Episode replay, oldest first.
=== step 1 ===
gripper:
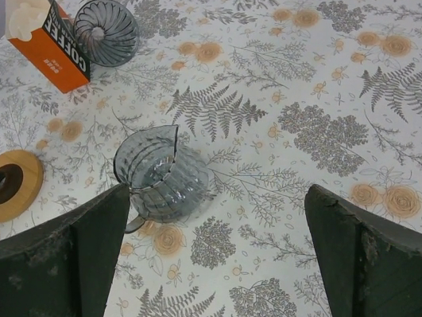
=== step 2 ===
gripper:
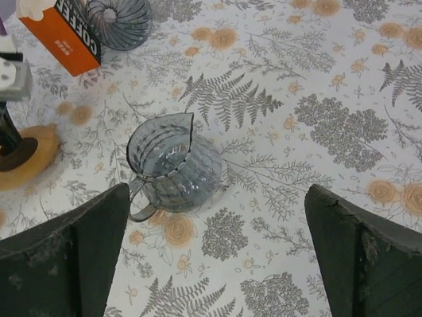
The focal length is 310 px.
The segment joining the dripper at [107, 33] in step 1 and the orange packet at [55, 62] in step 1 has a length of thirteen centimetres.
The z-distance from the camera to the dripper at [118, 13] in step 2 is fifty-seven centimetres.
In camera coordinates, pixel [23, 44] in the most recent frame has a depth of sixty-three centimetres.
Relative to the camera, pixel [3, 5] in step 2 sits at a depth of seventy-one centimetres.
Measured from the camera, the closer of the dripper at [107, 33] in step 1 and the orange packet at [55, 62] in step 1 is the orange packet.
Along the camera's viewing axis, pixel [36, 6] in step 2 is forty-five centimetres out.
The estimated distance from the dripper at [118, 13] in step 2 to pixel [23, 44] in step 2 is twenty-two centimetres.
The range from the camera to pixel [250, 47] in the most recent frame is forty-nine centimetres.
